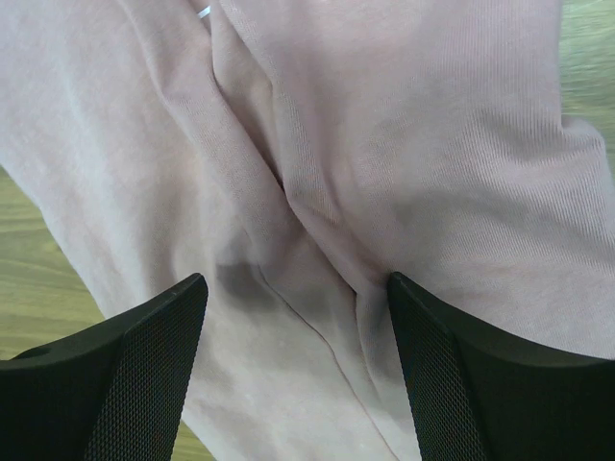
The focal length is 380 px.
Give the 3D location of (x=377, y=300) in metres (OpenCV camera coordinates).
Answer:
(0.025, 0.026, 0.143)

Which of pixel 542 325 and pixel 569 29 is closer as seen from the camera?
pixel 569 29

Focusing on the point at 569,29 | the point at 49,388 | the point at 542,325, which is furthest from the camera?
the point at 542,325

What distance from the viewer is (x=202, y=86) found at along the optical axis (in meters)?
0.133

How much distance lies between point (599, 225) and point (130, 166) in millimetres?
170

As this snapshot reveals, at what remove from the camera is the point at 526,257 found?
12.7cm

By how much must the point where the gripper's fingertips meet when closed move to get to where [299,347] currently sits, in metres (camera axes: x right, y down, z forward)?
(0.001, 0.029, 0.012)

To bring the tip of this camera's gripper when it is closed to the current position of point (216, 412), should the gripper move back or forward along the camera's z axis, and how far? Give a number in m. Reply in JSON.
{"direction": "forward", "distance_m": 0.039}

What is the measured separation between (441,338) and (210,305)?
10.7cm

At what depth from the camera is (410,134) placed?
0.403ft

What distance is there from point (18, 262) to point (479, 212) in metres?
0.228

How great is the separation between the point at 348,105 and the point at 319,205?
0.115 feet

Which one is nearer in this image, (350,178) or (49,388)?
(49,388)

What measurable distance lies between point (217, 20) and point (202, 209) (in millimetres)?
70

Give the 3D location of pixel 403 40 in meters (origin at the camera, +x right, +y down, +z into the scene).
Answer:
(0.029, -0.059, 0.116)

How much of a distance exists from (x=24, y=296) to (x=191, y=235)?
128 millimetres

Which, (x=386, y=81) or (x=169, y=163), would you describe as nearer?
(x=386, y=81)

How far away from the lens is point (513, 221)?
0.122 meters

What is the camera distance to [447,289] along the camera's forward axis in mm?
138

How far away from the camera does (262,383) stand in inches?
6.91

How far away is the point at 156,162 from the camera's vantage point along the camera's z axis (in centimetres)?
15.3

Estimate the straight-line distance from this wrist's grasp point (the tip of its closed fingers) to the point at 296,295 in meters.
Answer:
0.005

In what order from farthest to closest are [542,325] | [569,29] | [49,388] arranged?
[542,325] > [569,29] > [49,388]

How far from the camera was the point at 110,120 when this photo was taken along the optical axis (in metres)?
0.152

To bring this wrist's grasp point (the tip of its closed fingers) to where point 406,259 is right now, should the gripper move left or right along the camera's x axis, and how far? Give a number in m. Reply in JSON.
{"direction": "right", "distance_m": 0.041}

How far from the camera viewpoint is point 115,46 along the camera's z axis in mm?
143

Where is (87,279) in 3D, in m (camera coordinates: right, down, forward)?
(-0.109, 0.023, 0.184)
